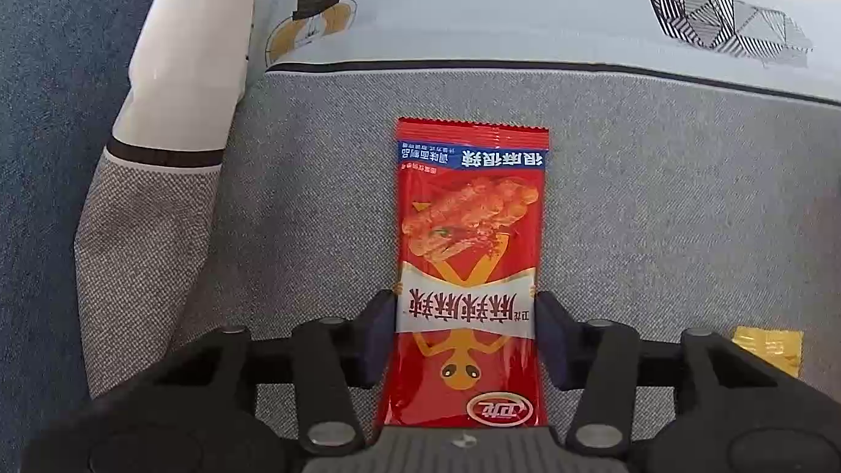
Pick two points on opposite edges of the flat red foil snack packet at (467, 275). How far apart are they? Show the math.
Actual span ≈ 4.7 cm
Edges: (398, 271), (536, 279)
Span in the image = sqrt((536 - 398)^2 + (279 - 271)^2) = 138 px
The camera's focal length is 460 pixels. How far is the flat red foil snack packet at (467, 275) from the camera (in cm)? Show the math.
Distance = focal length * actual span / span in the image = 460 * 4.7 / 138 = 15.7 cm
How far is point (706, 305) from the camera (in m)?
0.170
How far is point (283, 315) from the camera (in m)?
0.172
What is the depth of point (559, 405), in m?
0.146
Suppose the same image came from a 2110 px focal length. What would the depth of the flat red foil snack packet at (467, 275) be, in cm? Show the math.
Distance = focal length * actual span / span in the image = 2110 * 4.7 / 138 = 71.9 cm
